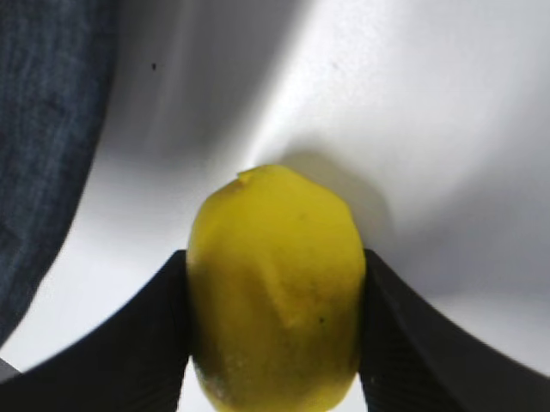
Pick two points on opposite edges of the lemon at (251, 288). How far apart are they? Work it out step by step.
Real span ≈ 4.2 cm
Endpoints: (190, 288), (361, 288)
Span in the image = 361 - 190 = 171 px
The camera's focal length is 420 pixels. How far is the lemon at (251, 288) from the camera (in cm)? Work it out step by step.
Depth = focal length · real span / span in the image = 420 · 4.2 / 171 = 10.3 cm
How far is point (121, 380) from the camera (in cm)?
6.4
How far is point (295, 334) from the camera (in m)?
0.10
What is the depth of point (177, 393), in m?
0.10
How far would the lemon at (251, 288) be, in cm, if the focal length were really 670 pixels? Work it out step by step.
Depth = focal length · real span / span in the image = 670 · 4.2 / 171 = 16.5 cm
